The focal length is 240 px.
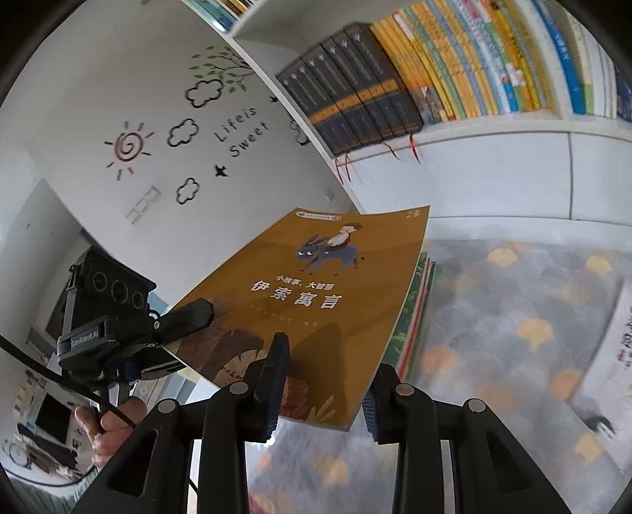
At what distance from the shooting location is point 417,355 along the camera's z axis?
0.307 metres

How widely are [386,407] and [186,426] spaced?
70 millimetres

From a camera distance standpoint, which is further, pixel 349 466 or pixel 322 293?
pixel 349 466

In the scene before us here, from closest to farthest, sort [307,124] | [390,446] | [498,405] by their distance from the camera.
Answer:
1. [498,405]
2. [390,446]
3. [307,124]

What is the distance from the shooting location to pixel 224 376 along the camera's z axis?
0.121 meters

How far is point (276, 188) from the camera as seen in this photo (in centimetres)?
167.2

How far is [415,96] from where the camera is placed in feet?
1.040

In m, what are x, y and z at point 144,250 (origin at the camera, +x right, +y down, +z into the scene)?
(-0.980, -0.163, 1.121)

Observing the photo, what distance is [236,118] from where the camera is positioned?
139.6cm

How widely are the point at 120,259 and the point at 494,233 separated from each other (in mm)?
1554

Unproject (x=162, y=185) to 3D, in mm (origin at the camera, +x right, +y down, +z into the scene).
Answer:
(-912, -549, 1138)

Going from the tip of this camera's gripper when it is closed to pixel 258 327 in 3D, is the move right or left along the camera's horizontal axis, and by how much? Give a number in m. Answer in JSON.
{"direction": "left", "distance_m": 0.037}

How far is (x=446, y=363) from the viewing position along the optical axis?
0.899ft

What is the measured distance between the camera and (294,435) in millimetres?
324

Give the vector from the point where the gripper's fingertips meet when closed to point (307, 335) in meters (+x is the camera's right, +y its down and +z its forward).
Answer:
(-0.007, -0.006, 0.002)

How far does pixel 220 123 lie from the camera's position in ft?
4.327

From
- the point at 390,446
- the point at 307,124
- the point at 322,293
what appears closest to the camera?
the point at 322,293

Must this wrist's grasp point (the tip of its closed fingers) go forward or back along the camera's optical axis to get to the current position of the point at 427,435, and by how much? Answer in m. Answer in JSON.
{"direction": "back", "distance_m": 0.074}

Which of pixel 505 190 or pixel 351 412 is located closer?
pixel 351 412

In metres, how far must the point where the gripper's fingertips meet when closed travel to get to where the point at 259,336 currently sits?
0.036

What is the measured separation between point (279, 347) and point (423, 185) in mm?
449

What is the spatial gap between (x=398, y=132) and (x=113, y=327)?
483 millimetres

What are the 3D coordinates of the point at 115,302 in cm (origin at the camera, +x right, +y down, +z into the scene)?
(-19.0, 2.2, 17.0)

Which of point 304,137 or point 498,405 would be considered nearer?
point 498,405

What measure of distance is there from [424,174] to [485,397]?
0.388 m

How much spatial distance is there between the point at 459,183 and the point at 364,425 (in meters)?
0.434

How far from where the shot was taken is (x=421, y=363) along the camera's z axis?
0.970ft
